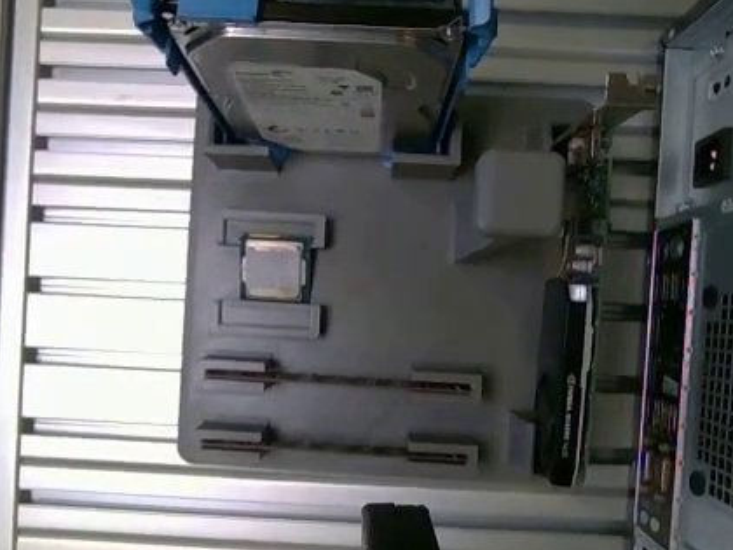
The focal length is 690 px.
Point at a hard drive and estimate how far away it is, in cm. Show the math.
Position in the image: (302, 65)
Edges: (165, 54), (467, 75)
Size in the image = sqrt((467 - 165)**2 + (75 - 54)**2) = 303 px
Physical size ~ 11.0 cm
Depth = focal length * physical size / size in the image = 690 * 11.0 / 303 = 25.0 cm
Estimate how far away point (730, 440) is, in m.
0.280
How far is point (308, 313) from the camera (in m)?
0.361
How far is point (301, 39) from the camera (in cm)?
22.7
